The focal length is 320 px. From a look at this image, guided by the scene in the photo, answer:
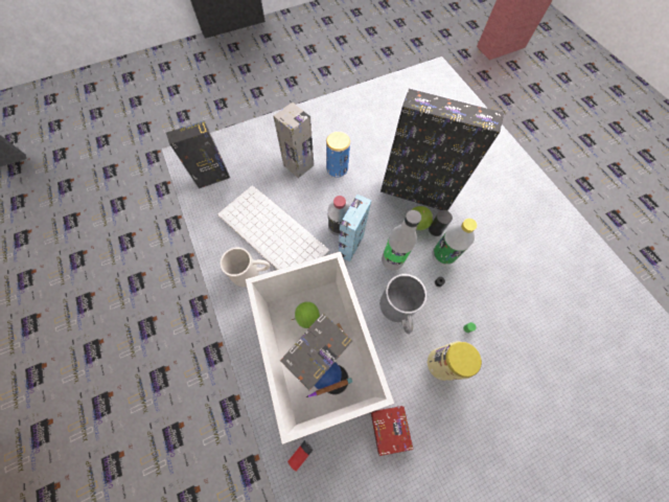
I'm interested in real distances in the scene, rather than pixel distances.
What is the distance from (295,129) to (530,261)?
27.58 inches

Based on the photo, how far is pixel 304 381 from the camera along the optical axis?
0.586 metres

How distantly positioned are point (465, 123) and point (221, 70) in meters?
2.216

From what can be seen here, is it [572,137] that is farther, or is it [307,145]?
[572,137]

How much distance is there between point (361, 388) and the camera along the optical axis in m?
0.717

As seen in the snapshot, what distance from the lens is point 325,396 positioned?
2.327 ft

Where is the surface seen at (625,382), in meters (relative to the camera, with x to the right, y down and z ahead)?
(0.669, 0.301, 0.732)

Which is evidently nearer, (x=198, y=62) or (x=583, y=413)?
(x=583, y=413)

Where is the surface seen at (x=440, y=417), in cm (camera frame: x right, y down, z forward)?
(23.3, 36.6, 69.8)

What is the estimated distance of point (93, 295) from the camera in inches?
63.70

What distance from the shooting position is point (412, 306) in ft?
2.594

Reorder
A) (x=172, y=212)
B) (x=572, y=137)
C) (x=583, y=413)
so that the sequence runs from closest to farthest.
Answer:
(x=583, y=413), (x=172, y=212), (x=572, y=137)

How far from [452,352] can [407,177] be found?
44.5 centimetres

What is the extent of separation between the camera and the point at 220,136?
3.287 feet

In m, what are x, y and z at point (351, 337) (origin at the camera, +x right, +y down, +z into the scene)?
(0.041, 0.206, 0.761)

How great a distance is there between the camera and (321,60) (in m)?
2.328

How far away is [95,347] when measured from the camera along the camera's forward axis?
1.518 meters

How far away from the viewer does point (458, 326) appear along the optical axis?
777 mm

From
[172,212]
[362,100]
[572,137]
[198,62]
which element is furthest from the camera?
[198,62]

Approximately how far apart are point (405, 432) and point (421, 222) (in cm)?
48.9

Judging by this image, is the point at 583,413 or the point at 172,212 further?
the point at 172,212

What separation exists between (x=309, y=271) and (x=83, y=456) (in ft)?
4.787

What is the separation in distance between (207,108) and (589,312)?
2.282 m
